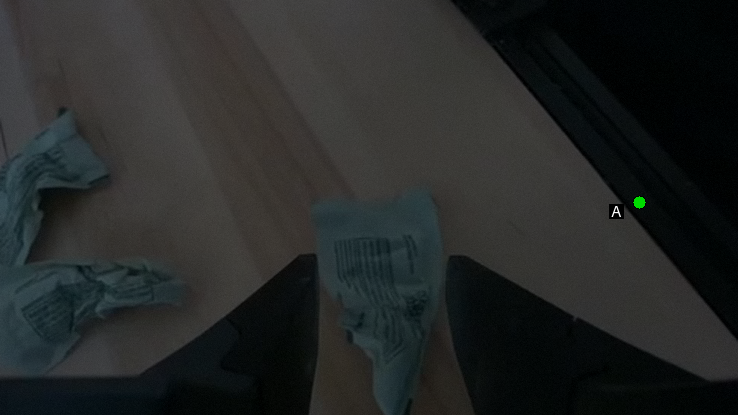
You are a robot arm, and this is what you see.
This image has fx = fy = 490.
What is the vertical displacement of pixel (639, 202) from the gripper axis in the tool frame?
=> Up: 6 mm.
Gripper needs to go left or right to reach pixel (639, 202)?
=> Right.
